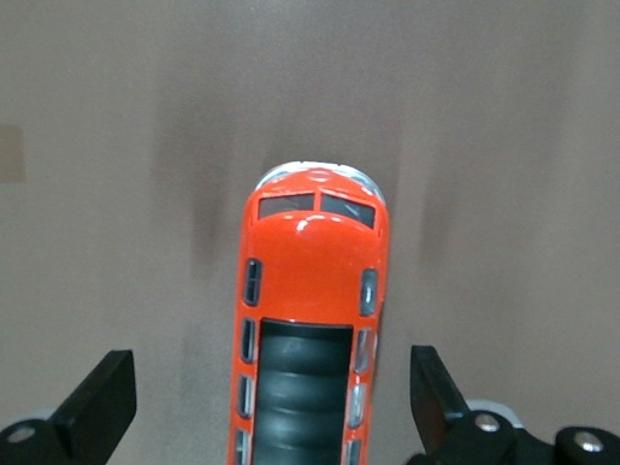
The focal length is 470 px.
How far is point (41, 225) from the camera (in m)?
0.192
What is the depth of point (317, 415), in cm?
13.9
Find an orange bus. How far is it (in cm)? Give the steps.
Position in the image: (316, 221)
Endpoints: (236, 311), (379, 319)
Size in pixels = √((379 - 236)² + (319 - 311)²) = 143 px
True size ≈ 4.4 cm
Depth = focal length × true size / size in pixels = 470 × 4.4 / 143 = 14.5 cm
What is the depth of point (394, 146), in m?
0.183
